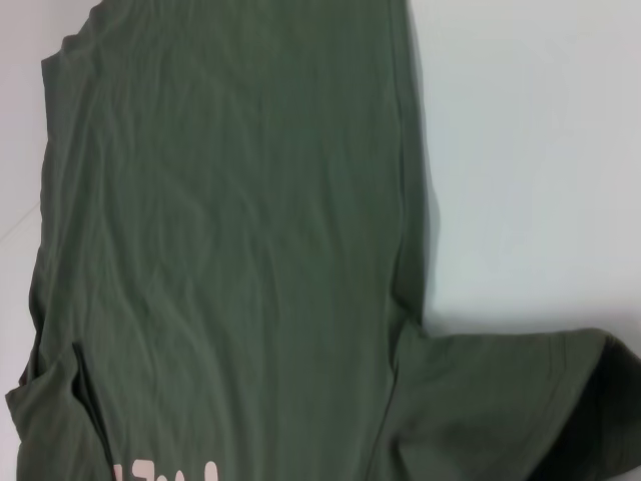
Prompt: What's the z-distance of the point at (223, 220) from the camera?
Response: Roughly 414 millimeters.

Prompt: Of the point at (393, 284) and the point at (205, 425), which lies nearer to the camera?
Response: The point at (393, 284).

Prompt: between the point at (291, 121) and the point at (388, 192) which is further from camera
Response: The point at (291, 121).

Prompt: Find the depth of the point at (508, 29).
Response: Roughly 275 millimeters.

Prompt: Range to the point at (423, 105)?
Response: Roughly 304 millimeters.

